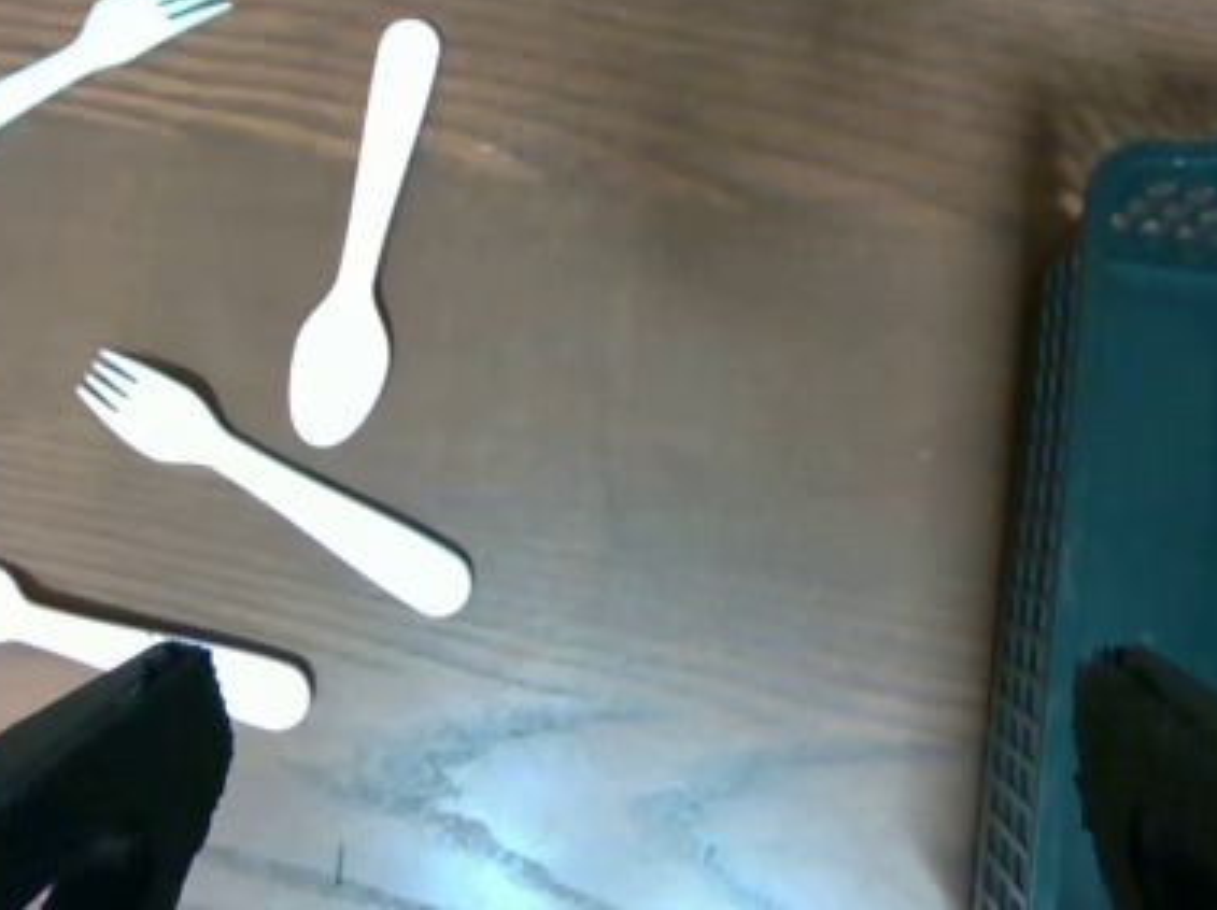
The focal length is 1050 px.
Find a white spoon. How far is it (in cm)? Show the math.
Location: (343, 343)
Endpoints: (319, 446), (425, 23)
Size in pixels = √((425 − 319)² + (446 − 23)²) = 436 px
Real size ≈ 16.3 cm
Depth = focal length × real size / size in pixels = 1050 × 16.3 / 436 = 39.3 cm
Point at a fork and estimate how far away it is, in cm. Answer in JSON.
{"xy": [163, 4], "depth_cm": 39.9}
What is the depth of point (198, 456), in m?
0.374
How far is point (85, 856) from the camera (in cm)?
8.1
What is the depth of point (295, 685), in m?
0.362
